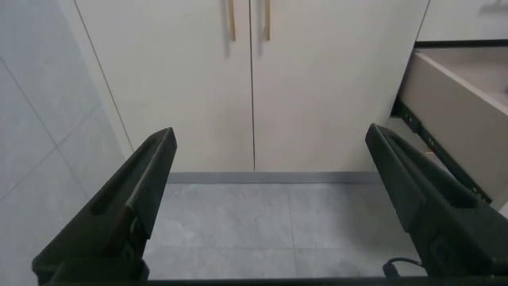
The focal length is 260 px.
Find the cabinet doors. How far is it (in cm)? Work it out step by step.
Position in the image: (333, 79)
Opposite edges: (253, 85), (398, 85)
Size in pixels = 398 - 253 = 145 px
Physical size ~ 39.9 cm
Depth = focal length * physical size / size in pixels = 260 * 39.9 / 145 = 71.5 cm
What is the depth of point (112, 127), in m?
0.800
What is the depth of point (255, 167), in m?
0.905
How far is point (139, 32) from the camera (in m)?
0.625
